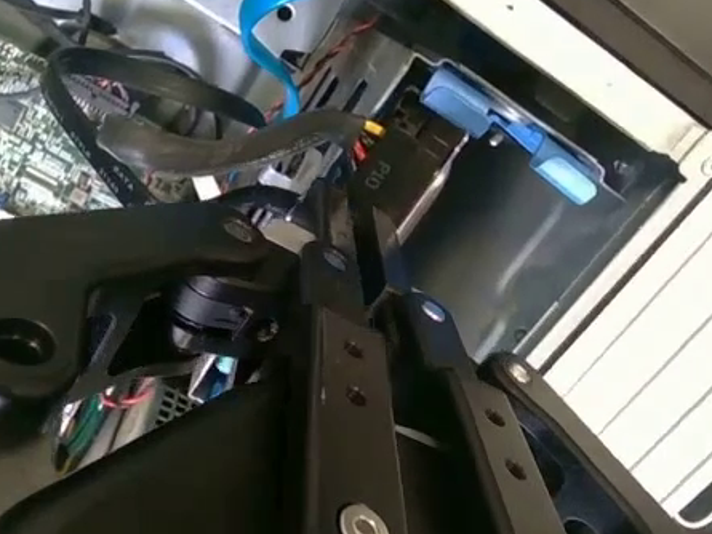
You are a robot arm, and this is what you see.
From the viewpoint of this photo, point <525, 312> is 7.1 in away.
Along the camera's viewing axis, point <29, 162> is 10.9 in out.
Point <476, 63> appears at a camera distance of 6.0 in.
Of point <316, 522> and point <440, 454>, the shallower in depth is point <316, 522>.
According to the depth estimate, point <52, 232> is 3.4 in from the camera.
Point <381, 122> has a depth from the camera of 6.4 in.
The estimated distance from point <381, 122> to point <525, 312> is 2.6 in.
